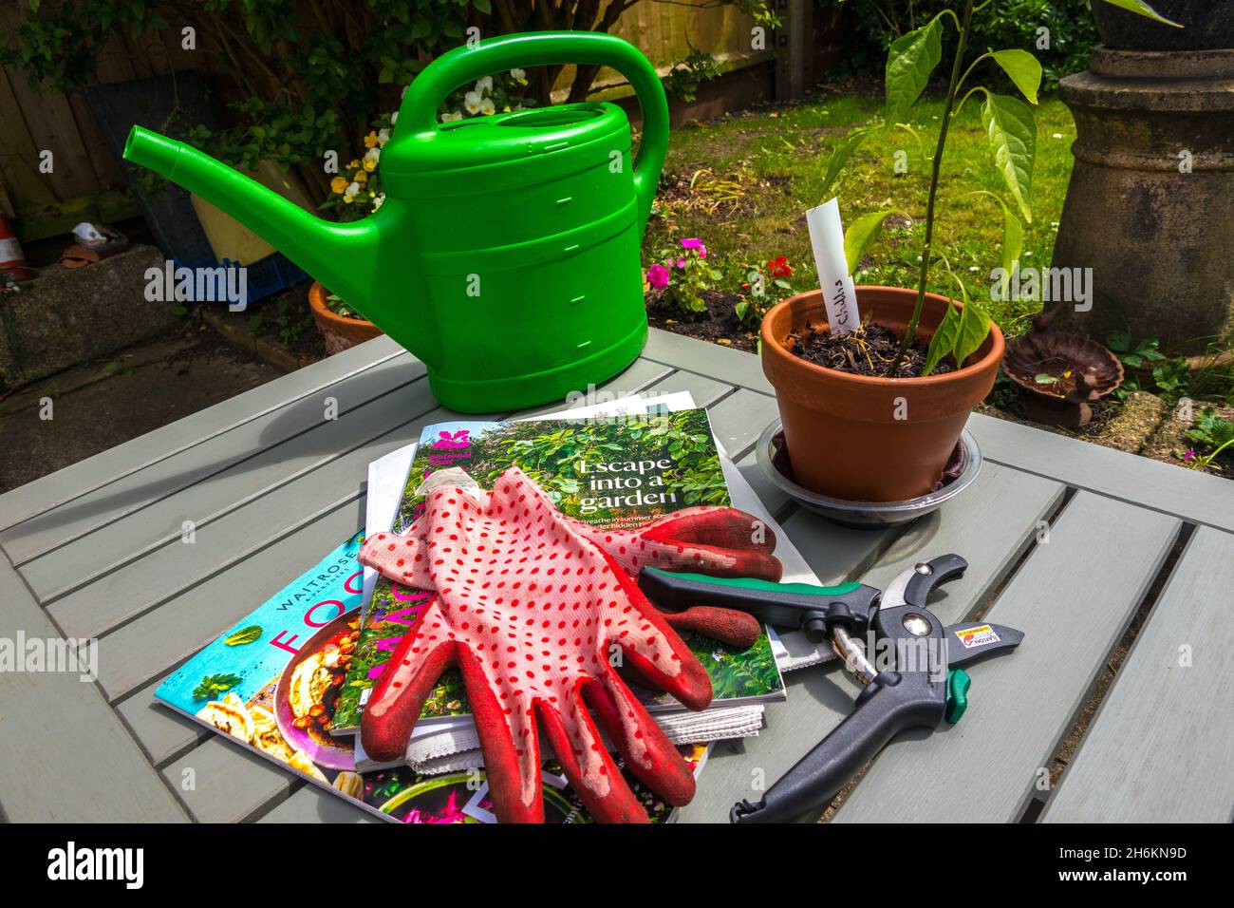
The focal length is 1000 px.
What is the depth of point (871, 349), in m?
0.643
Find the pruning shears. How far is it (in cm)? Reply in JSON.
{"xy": [887, 670], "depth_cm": 51.5}
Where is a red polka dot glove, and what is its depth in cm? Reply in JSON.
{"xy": [537, 648], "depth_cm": 53.3}
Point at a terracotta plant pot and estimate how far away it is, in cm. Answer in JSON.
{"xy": [869, 407], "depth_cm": 57.8}
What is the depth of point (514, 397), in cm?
82.7
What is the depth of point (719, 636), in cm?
54.0
